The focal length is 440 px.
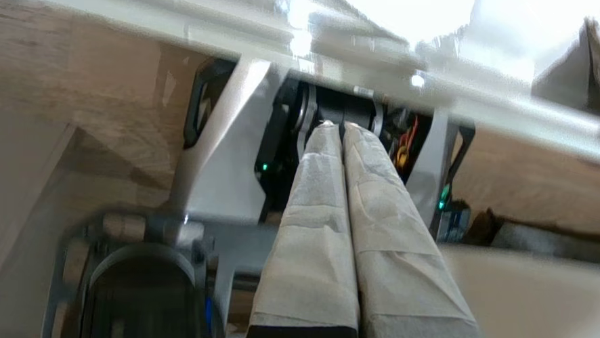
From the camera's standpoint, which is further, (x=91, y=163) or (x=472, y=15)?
(x=91, y=163)

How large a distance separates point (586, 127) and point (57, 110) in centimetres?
94.8

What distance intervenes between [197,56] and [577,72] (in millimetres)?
710

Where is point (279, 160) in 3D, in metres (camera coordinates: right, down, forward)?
(-0.039, -0.015, 0.816)

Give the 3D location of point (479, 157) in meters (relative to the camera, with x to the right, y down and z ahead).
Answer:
(0.505, -0.032, 1.244)

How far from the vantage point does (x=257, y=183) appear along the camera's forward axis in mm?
810

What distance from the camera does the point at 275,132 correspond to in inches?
31.53

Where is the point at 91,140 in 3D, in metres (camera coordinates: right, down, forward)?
(-0.453, -0.061, 0.953)

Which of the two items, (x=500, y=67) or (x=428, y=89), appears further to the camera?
(x=500, y=67)

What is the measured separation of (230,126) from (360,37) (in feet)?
0.975

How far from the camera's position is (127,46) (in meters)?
0.897

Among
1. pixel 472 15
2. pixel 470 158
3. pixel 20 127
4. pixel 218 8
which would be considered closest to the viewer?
pixel 218 8

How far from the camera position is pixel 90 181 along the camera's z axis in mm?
969

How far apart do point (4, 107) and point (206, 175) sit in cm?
47.5

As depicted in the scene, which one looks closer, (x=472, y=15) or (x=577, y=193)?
(x=472, y=15)

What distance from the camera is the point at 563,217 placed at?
4.702 ft

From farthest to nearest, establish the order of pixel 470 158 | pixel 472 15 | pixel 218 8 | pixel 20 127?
pixel 470 158 → pixel 20 127 → pixel 472 15 → pixel 218 8

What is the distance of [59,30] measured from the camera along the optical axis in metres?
0.859

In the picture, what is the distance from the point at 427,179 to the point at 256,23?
0.626 metres

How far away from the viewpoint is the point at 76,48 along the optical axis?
87.9 cm

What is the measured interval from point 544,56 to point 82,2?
0.651m

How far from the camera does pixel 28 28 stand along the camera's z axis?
0.846 m

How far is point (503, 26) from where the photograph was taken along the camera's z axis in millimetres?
640
